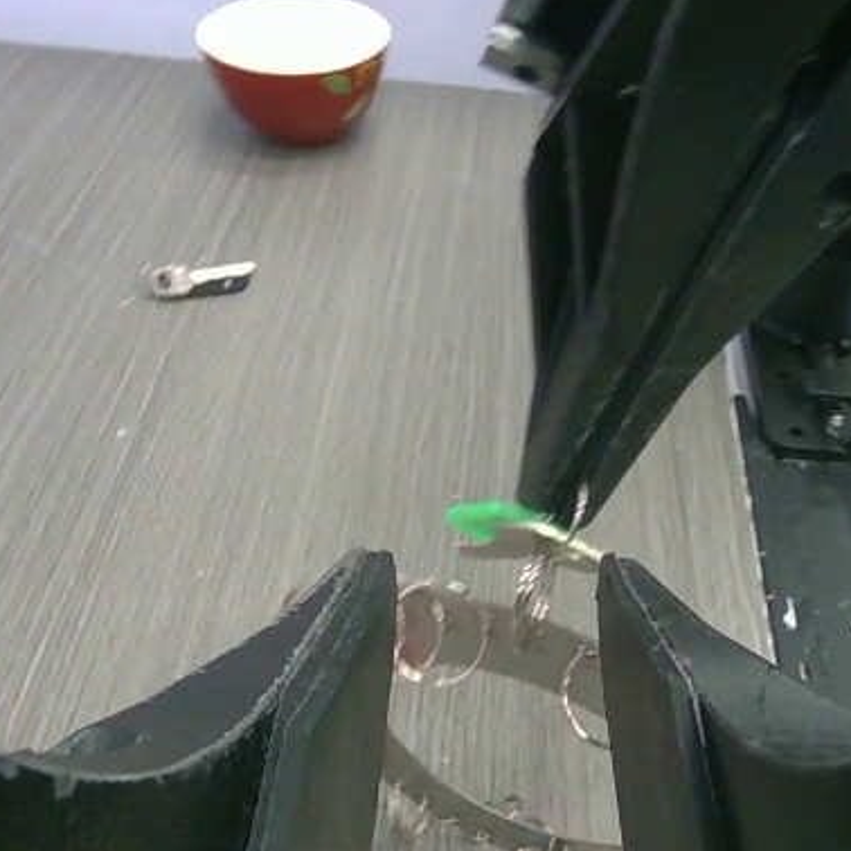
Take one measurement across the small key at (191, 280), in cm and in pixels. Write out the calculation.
Real span ≈ 5.1 cm
Edge pixels: (149, 282), (248, 279)
Span in pixels = √((248 − 149)² + (282 − 279)²) = 99 px
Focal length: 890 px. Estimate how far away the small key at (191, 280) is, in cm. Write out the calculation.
Depth = focal length × real span / span in pixels = 890 × 5.1 / 99 = 45.8 cm
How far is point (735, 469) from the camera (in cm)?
41.6
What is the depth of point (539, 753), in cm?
31.6
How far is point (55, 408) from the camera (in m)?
0.407
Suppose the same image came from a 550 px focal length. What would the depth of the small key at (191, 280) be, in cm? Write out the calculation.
Depth = focal length × real span / span in pixels = 550 × 5.1 / 99 = 28.3 cm
